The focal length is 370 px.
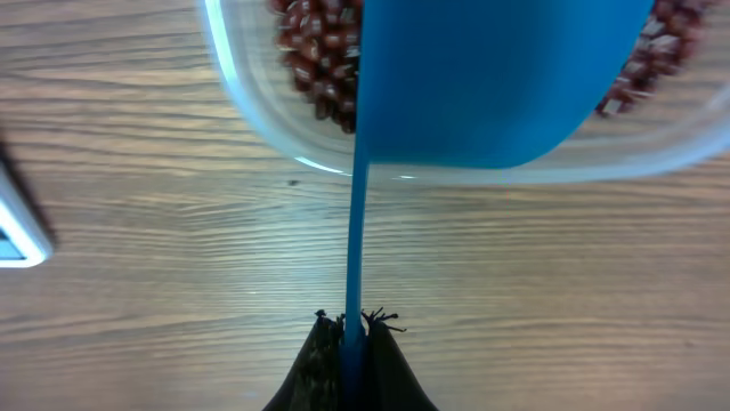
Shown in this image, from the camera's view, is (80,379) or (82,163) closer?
(82,163)

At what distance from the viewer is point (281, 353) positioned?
0.28 m

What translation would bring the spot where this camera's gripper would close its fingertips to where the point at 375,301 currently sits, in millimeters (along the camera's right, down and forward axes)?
(10, 30, 151)

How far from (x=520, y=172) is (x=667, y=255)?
11.6cm

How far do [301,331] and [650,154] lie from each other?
23.6 cm

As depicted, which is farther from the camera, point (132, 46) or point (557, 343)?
point (557, 343)

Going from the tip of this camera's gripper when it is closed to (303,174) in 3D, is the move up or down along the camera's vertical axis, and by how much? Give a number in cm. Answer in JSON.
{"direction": "up", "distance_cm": 5.1}

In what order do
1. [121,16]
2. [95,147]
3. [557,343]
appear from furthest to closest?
[557,343], [95,147], [121,16]

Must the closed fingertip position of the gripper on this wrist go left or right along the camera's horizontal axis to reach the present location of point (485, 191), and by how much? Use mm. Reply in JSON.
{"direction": "right", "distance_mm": 68}

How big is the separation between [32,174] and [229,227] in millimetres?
108

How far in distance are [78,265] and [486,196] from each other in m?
0.26

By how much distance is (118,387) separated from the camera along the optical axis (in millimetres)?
304

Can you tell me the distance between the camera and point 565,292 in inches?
9.44

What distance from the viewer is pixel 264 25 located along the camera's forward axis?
6.19 inches

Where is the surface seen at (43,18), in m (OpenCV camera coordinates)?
(-0.138, -0.080, 0.160)

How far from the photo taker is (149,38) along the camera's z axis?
16.3cm

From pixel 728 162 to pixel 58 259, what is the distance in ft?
1.27

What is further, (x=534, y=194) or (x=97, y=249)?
(x=97, y=249)

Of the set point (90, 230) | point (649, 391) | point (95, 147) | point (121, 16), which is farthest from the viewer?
point (649, 391)

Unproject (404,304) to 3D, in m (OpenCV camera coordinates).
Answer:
(0.029, 0.067, 0.246)

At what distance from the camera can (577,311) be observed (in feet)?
0.81

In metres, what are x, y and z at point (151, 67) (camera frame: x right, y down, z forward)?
(-0.097, -0.063, 0.170)

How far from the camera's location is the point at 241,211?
0.21 meters

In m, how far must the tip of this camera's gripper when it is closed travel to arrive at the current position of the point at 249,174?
0.13

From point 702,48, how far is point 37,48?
297mm

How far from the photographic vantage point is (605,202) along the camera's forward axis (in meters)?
0.20

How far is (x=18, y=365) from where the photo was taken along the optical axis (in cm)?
29.0
